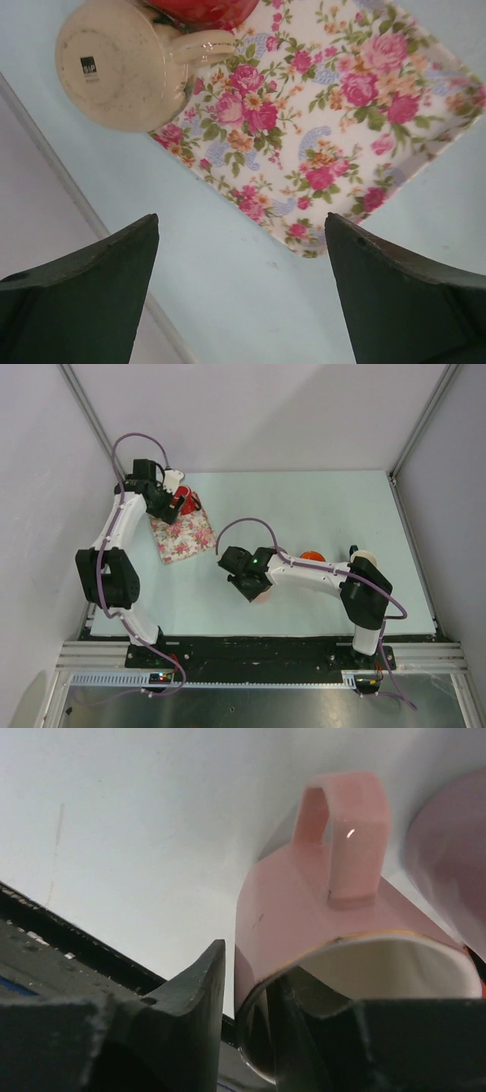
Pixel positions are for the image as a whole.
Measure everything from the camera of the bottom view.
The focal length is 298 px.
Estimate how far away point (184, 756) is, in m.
0.15
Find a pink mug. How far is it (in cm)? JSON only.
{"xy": [303, 910], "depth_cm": 9.6}
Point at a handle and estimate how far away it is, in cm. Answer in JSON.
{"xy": [342, 842], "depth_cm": 7.8}
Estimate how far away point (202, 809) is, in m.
0.17
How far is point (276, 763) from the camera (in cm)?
15.8
